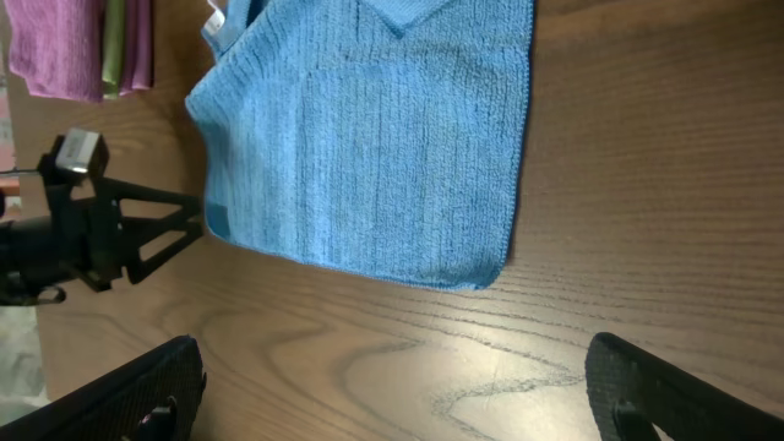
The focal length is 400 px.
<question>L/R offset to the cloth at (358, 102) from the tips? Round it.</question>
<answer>2 centimeters to the left</answer>
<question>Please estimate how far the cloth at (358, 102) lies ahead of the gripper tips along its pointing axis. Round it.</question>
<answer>23 centimeters</answer>
